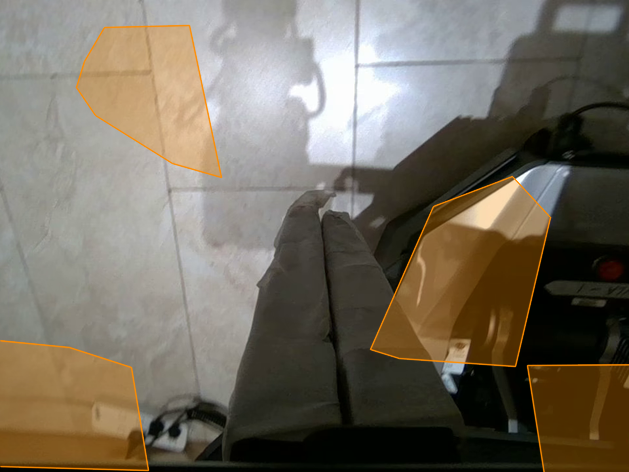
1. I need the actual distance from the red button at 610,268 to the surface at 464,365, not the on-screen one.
23.1 centimeters.
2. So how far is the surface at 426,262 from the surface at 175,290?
54.5 centimeters.
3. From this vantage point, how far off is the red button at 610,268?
53.1 centimeters.
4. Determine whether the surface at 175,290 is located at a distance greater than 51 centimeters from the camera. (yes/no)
Yes.
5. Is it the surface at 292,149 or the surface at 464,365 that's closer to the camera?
The surface at 464,365.
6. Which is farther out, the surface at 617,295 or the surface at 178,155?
The surface at 178,155.
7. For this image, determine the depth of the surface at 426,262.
53.7 centimeters.
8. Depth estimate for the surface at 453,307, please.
56.1 centimeters.
